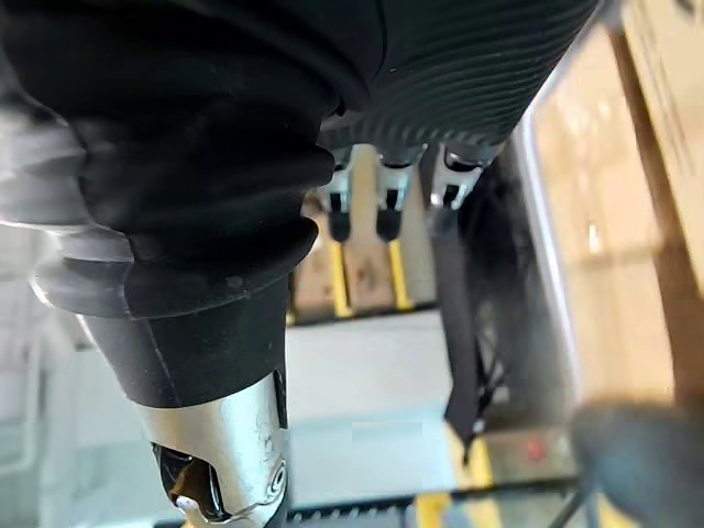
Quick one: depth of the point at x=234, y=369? Approximately 7.3 centimeters
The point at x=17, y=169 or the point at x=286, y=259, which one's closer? The point at x=17, y=169
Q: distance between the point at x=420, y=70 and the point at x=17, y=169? Approximately 6.6 centimeters
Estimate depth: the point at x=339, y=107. Approximately 6.7 centimeters
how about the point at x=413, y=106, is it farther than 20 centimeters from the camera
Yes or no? No
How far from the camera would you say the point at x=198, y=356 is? Approximately 6.7 centimeters
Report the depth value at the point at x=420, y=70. Approximately 6.4 centimeters
